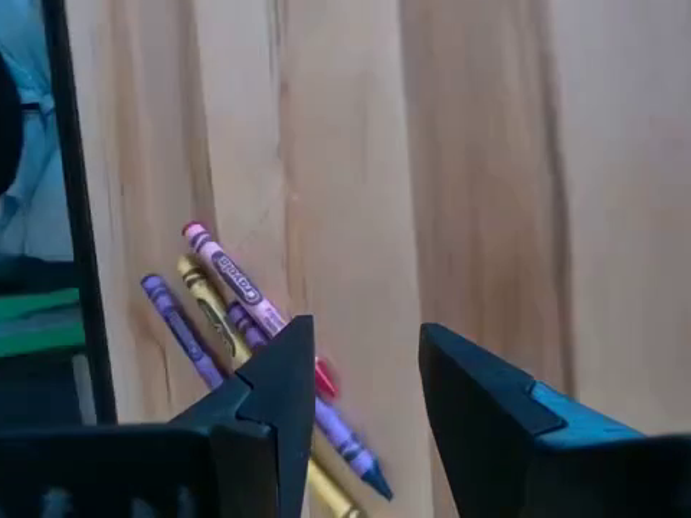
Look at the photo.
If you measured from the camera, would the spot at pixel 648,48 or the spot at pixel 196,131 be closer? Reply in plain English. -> Between the spot at pixel 196,131 and the spot at pixel 648,48, the nearer to the camera turns out to be the spot at pixel 648,48.
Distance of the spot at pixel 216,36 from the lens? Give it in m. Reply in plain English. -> The spot at pixel 216,36 is at a depth of 0.183 m.
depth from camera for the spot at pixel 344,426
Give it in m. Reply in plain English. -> Seen from the camera, the spot at pixel 344,426 lies at a depth of 0.168 m.
